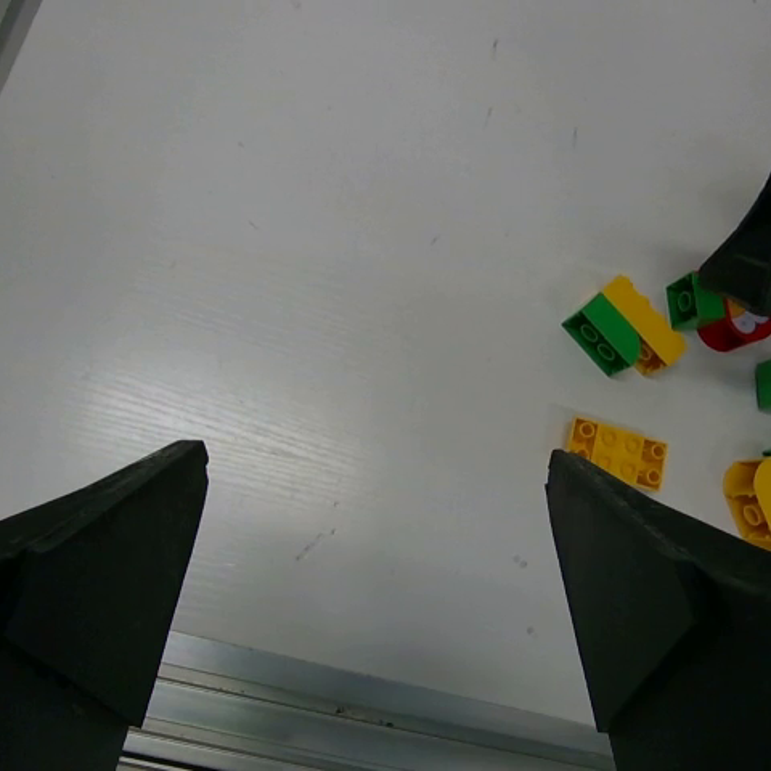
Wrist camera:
If the left half of the photo were blacked out, could you still see the green lego at 599,330?
A. no
B. yes
B.
Which side of the green brick at 696,305 do I nudge, right or left, so it ends up closer to the middle of the image?
A. left
B. right
B.
